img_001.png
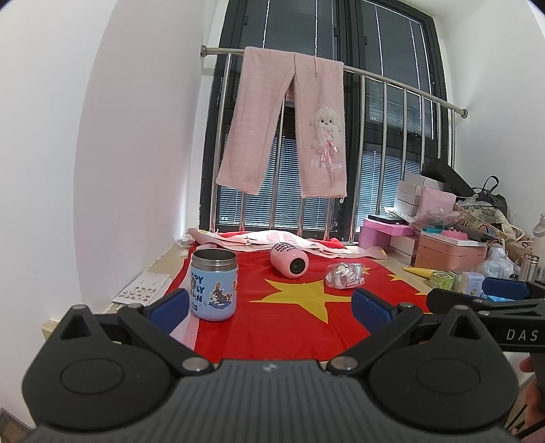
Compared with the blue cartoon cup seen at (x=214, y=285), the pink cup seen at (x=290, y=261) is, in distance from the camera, farther.
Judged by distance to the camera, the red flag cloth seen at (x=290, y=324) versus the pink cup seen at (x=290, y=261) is closer.
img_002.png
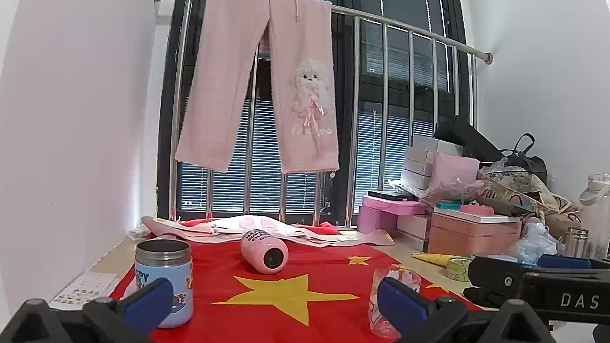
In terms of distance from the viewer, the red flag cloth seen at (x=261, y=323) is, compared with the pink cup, closer.
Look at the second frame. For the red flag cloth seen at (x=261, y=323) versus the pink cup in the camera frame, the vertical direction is down.
